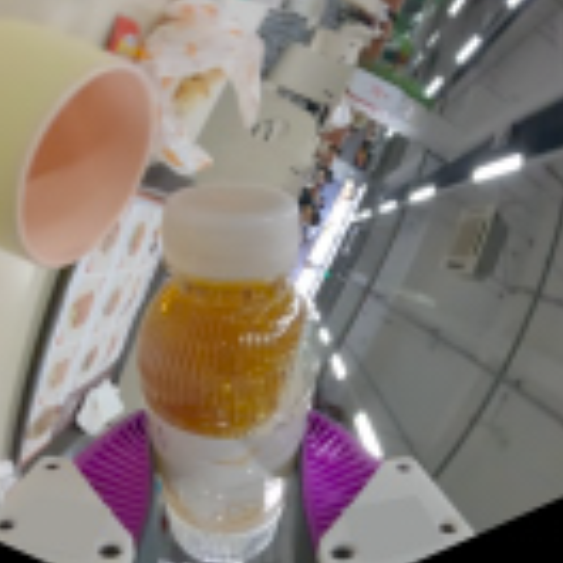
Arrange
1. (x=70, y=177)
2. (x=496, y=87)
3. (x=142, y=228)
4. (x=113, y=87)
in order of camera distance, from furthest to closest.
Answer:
1. (x=496, y=87)
2. (x=142, y=228)
3. (x=70, y=177)
4. (x=113, y=87)

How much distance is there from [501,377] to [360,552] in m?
4.248

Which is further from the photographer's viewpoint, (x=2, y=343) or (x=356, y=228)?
(x=356, y=228)

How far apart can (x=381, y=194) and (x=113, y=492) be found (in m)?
8.545

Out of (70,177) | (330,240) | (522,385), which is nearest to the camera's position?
(70,177)

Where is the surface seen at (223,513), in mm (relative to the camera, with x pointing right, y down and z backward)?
(-18, 87, -118)

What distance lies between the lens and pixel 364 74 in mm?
6249

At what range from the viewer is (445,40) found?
5860 mm

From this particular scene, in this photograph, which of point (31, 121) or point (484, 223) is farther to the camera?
point (484, 223)

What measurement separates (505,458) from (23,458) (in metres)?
3.860

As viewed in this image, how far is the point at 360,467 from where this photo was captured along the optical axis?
0.105m

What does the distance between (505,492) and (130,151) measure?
389.0cm

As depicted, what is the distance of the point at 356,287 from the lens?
8236mm

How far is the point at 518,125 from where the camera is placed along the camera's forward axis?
3.841 meters

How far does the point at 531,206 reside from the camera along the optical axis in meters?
3.842

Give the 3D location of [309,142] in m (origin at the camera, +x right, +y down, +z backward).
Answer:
(0.063, -0.285, -0.736)

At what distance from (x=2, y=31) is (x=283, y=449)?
7.17 inches

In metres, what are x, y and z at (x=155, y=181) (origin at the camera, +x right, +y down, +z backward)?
(-0.123, -0.100, -0.345)

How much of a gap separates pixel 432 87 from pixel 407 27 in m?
1.369

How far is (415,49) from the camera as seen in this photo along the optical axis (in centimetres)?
612.1

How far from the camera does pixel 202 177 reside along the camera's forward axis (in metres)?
0.695

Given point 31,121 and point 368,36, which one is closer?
point 31,121

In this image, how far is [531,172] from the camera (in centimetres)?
393.1
